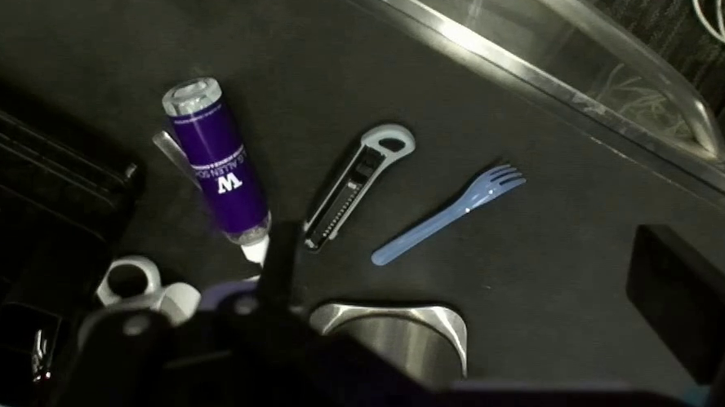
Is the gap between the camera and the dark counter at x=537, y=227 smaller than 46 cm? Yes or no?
no

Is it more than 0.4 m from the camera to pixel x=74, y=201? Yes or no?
yes

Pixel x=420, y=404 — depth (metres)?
0.08 m

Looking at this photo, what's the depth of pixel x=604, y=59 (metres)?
0.57 m

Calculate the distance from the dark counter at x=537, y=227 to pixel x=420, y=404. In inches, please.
22 in

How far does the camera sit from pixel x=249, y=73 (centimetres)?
55 cm

